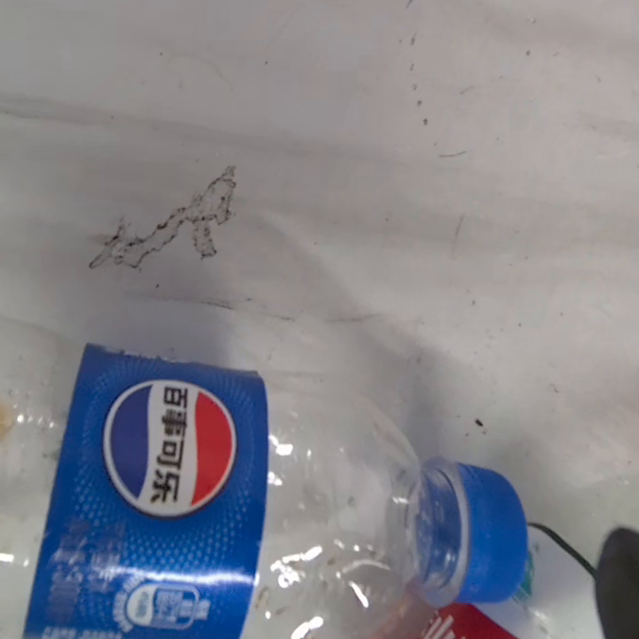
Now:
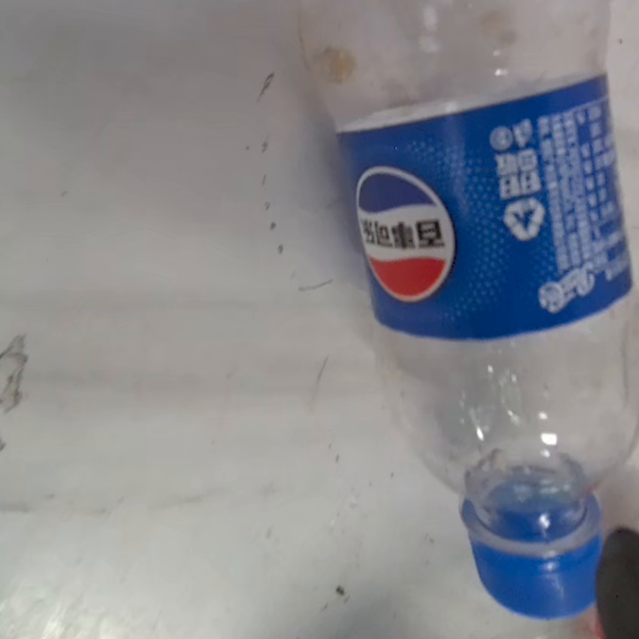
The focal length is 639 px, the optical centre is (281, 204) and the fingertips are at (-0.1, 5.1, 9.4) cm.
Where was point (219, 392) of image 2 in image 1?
[379, 232]
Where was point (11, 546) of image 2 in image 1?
[218, 336]
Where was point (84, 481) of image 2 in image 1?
[274, 291]
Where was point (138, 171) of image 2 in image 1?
[319, 51]
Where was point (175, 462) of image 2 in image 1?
[344, 285]
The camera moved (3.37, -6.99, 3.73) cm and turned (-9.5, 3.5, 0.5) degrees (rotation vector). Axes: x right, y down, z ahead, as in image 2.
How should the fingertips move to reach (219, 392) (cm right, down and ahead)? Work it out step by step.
Same point in image 1: (379, 232)
Lens distortion: small
Without the rotation = (379, 232) rotated by (9.5, -3.5, -0.5) degrees = (340, 125)
Shift in y = 125 - 392 = -267 px
Pixels from centre = 125 - 204 = -79 px
Depth = (focal length * move down - pixels from centre * move ahead) / shift = (639 * (-6.99) - (-79) * 3.73) / (-267) = (-4466.61 - (-294.67)) / (-267) = -4171.94 / (-267) = 15.6 cm
Right of the camera ~ -1.5 cm
Down from the camera ~ 4.3 cm
Offset = (right, down, depth) - fingertips = (-1.5, 4.3, 15.6) - (-0.1, 5.1, 9.4) = (-1.4, -0.8, 6.2) cm
Between the fingers? no
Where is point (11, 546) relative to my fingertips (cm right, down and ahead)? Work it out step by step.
Same point in image 1: (218, 336)
Lens distortion: small
Without the rotation = (218, 336) rotated by (9.5, -3.5, -0.5) degrees = (181, 229)
Shift in y = 229 - 546 = -317 px
Pixels from centre = 229 - 204 = 25 px
Depth = (focal length * move down - pixels from centre * move ahead) / shift = (639 * (-6.99) - 25 * 3.73) / (-317) = (-4466.61 - 93.25) / (-317) = -4559.86 / (-317) = 14.4 cm
Right of the camera ~ -6.1 cm
Down from the camera ~ 7.2 cm
Offset = (right, down, depth) - fingertips = (-6.1, 7.2, 14.4) - (-0.1, 5.1, 9.4) = (-6.0, 2.1, 5.0) cm
Between the fingers? no
